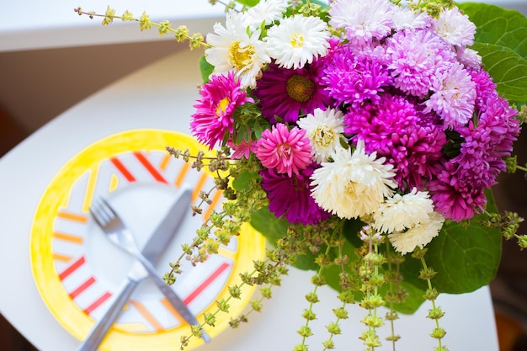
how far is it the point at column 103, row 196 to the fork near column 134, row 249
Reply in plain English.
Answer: approx 7.7 cm
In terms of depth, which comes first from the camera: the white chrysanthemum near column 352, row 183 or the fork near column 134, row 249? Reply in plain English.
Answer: The white chrysanthemum.
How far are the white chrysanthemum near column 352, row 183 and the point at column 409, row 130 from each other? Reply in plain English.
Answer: Somewhere around 5.9 cm.
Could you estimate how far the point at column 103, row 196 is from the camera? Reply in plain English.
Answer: Its depth is about 100.5 cm.
